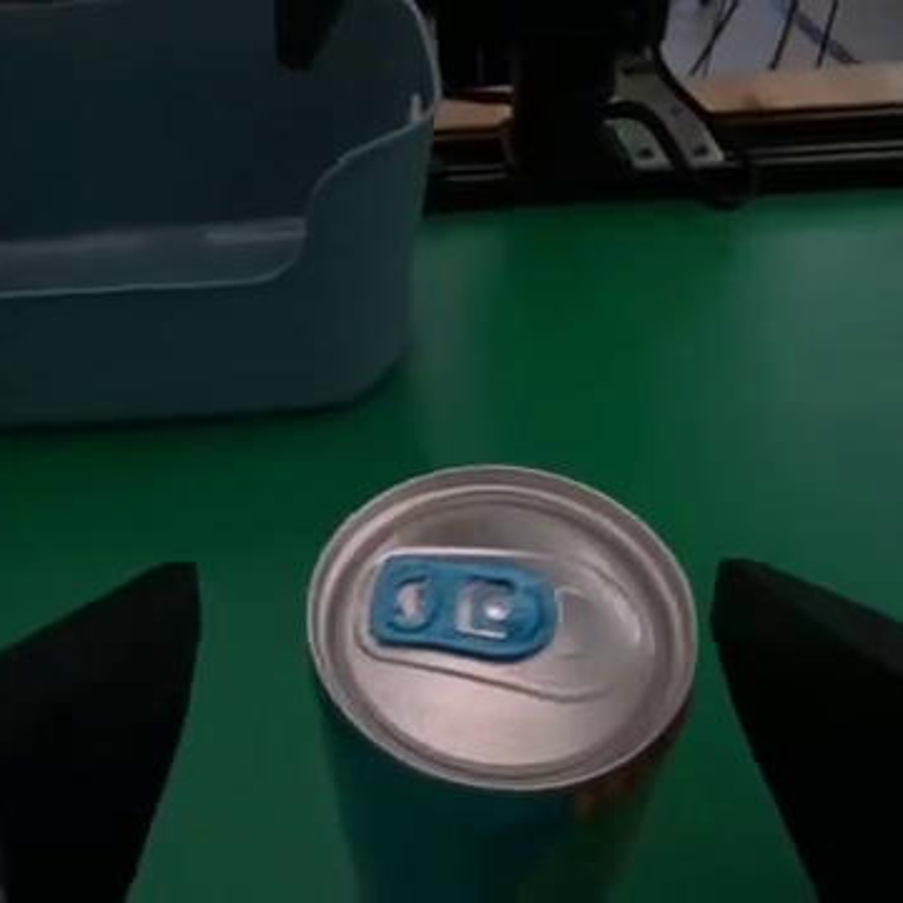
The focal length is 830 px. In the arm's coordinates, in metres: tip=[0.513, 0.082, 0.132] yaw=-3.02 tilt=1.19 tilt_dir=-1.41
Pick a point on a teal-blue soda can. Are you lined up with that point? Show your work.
Teal-blue soda can: pixel (507, 628)
Where the gripper would land if lowered vertically: (442, 605)
Offset right in the picture ~ 0.008 m
Offset up in the picture ~ -0.004 m
Picture right, in the arm's axes = (cos(yaw), sin(yaw)) = (cos(-3.02), sin(-3.02)) = (-0.993, -0.121)
Picture up, in the arm's axes = (-sin(yaw), cos(yaw)) = (0.121, -0.993)
Move = offset right * picture right + offset up * picture up = 0.008 * (-0.993, -0.121) + (-0.004) * (0.121, -0.993) = (-0.008, 0.003) m
Target = tip + move = (0.513, 0.082) + (-0.008, 0.003) = (0.505, 0.085) m
Length of the move = sqrt((-0.008)**2 + 0.003**2) = 0.009 m
Lined up (within 0.02 m)? 0.009 < 0.02, so yes
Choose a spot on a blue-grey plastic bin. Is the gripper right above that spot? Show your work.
Blue-grey plastic bin: pixel (89, 237)
Where the gripper would land if lowered vertically: (442, 605)
Offset right in the picture ~ -0.177 m
Offset up in the picture ~ 0.350 m
Picture right, in the arm's axes = (cos(yaw), sin(yaw)) = (cos(-3.02), sin(-3.02)) = (-0.993, -0.121)
Picture up, in the arm's axes = (-sin(yaw), cos(yaw)) = (0.121, -0.993)
Move = offset right * picture right + offset up * picture up = -0.177 * (-0.993, -0.121) + 0.350 * (0.121, -0.993) = (0.218, -0.326) m
Target = tip + move = (0.513, 0.082) + (0.218, -0.326) = (0.731, -0.244) m
Length of the move = sqrt(0.218**2 + (-0.326)**2) = 0.392 m
Lined up (within 0.02 m)? 0.392 >= 0.02, so no
